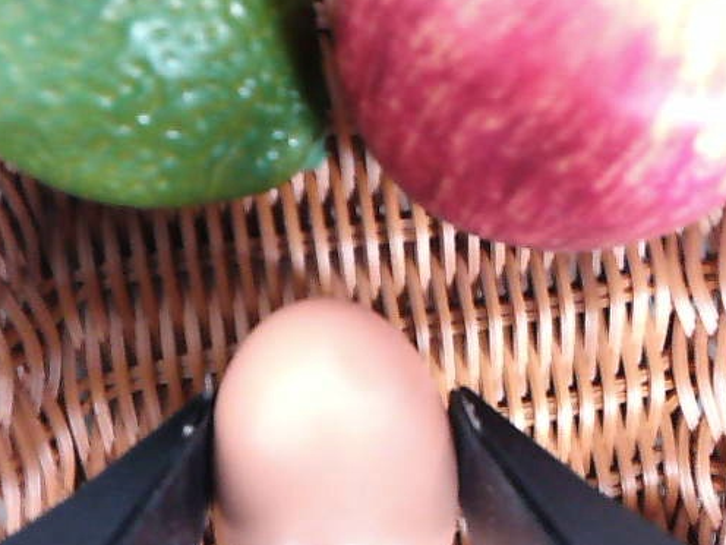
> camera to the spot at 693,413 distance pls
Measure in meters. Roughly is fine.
That's 0.15 m.
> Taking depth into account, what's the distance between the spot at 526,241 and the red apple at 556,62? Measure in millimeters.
About 32 mm.
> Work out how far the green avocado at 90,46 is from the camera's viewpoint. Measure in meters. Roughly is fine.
Around 0.08 m.
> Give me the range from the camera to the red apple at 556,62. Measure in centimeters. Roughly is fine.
7 cm or so.
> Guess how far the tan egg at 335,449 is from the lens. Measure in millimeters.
About 100 mm from the camera.
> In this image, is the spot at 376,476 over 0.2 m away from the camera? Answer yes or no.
no
